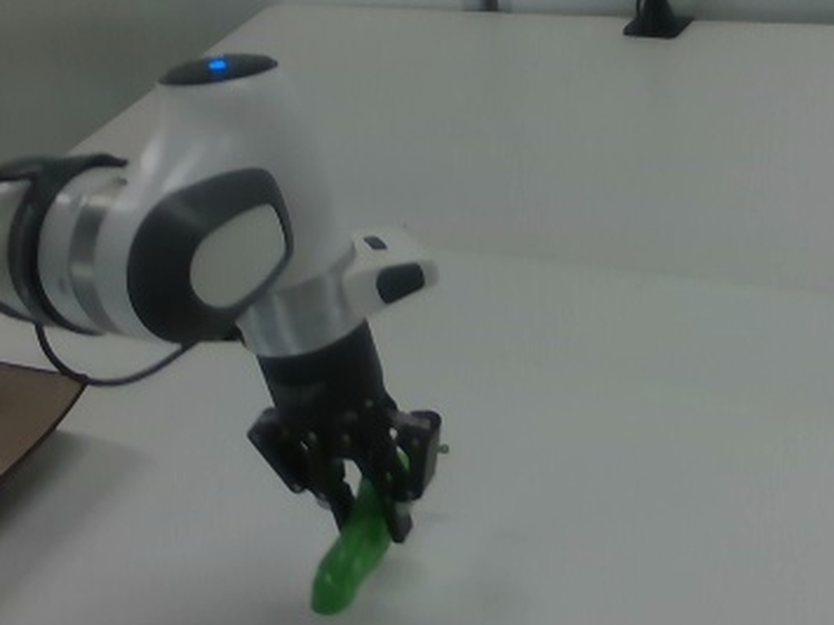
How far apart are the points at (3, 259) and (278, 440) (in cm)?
24.2
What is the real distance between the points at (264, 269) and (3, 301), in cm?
15.7
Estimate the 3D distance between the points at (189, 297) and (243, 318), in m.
0.108
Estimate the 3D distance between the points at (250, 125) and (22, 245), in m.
0.142
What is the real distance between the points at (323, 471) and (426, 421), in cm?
8.4
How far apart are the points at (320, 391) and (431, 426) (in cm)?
8.0
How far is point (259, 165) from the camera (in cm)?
80.1
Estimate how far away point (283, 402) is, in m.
0.903
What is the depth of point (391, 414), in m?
0.927
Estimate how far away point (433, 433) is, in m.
0.931
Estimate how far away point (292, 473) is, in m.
0.974
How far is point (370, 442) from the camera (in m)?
0.933
